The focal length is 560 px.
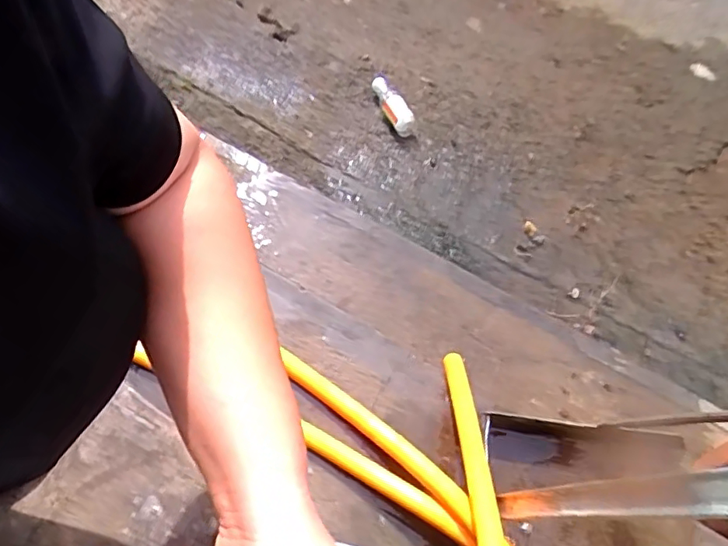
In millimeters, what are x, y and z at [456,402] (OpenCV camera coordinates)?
(128, 181, 797)

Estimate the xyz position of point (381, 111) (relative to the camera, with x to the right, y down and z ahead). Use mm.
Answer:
(49, -469, 1645)

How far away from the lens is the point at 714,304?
148.6 centimetres

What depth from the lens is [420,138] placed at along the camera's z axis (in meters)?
1.620

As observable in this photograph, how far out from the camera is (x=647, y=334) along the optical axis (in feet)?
4.760

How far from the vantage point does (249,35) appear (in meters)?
1.833

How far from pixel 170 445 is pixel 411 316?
24.36 inches

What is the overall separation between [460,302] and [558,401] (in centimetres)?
25.0

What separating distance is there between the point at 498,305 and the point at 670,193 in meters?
0.807

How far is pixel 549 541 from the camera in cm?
73.2

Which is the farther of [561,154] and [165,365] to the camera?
[561,154]

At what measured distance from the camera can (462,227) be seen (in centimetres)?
155.9

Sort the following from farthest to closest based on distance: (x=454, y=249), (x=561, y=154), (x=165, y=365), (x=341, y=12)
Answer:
1. (x=341, y=12)
2. (x=561, y=154)
3. (x=454, y=249)
4. (x=165, y=365)

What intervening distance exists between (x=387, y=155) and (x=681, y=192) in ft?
2.718

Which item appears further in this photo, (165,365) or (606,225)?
(606,225)

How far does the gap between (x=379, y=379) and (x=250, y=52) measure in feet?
4.563

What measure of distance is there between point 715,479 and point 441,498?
1.303ft

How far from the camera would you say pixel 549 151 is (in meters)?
1.630

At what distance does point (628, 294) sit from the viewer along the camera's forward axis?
148.8 centimetres

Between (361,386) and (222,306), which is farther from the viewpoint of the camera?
(361,386)

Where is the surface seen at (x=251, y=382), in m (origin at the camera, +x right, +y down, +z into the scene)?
(-0.063, 0.061, 0.312)

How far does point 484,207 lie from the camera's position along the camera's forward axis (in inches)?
61.96

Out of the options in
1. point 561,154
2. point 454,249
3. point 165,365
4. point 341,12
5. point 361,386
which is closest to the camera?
point 165,365
